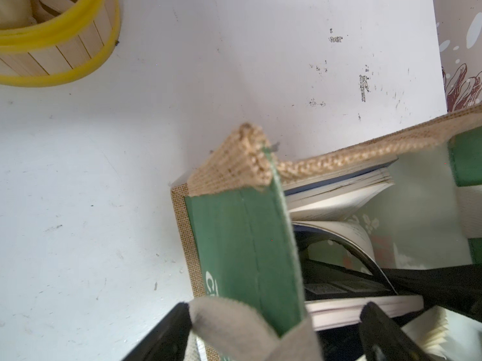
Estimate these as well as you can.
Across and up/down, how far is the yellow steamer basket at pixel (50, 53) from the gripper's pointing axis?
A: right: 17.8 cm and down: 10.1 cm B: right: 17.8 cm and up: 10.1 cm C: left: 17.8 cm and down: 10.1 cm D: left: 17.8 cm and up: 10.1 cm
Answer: D
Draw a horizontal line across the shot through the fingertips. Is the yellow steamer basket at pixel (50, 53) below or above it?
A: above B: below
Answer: A
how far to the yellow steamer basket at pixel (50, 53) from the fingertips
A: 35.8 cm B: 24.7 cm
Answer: B
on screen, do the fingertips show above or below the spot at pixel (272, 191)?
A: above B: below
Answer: B
